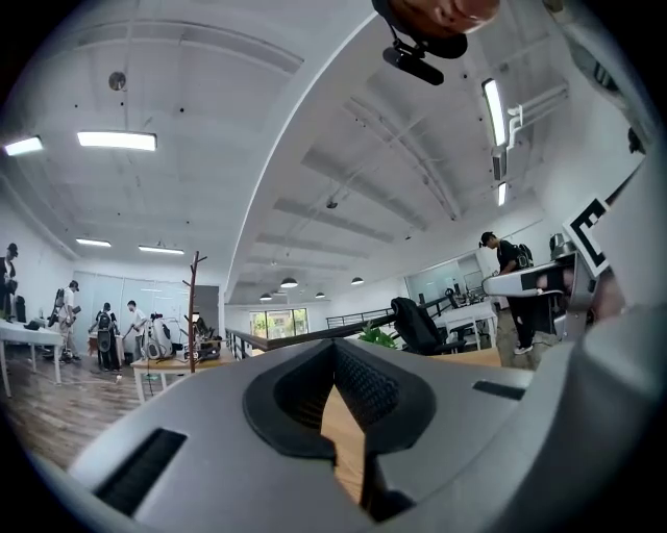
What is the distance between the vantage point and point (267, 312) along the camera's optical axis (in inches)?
209.64

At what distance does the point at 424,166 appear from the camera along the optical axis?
2.510m

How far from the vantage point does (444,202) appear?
3591 millimetres

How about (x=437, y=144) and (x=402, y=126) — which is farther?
(x=437, y=144)

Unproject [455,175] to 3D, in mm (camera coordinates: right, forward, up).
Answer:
(2866, 2801, 2077)

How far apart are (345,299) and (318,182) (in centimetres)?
438.0

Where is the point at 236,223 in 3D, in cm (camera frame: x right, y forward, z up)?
(-232.4, 340.3, 100.5)

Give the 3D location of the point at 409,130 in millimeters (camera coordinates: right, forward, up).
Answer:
(1201, 1872, 2104)

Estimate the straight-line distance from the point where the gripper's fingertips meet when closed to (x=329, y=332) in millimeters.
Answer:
967

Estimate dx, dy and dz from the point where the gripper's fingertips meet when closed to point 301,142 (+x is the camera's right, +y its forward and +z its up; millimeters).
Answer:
(-199, 722, 825)

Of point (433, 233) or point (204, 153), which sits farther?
point (433, 233)

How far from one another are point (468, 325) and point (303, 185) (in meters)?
3.223

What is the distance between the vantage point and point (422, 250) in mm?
5264

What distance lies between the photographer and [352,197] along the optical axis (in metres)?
3.253

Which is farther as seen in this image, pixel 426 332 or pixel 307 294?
pixel 307 294

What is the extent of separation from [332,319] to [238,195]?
4.819 meters

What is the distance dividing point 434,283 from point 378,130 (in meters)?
5.226

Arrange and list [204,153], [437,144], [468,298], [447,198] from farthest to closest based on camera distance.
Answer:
1. [447,198]
2. [468,298]
3. [437,144]
4. [204,153]

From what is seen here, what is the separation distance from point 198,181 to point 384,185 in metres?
3.669

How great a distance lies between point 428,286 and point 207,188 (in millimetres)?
6939

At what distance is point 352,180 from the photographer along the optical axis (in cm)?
288.3

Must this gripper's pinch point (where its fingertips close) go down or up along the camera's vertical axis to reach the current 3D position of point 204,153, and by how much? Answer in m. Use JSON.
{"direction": "up", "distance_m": 1.777}

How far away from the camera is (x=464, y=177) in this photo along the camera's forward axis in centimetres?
284.7

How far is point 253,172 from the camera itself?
2.306 meters

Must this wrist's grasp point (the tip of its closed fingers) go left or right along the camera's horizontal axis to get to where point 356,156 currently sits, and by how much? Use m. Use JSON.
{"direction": "right", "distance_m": 0.417}

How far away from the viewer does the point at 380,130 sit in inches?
71.33

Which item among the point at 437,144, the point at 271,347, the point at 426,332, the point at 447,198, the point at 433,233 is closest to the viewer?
the point at 271,347
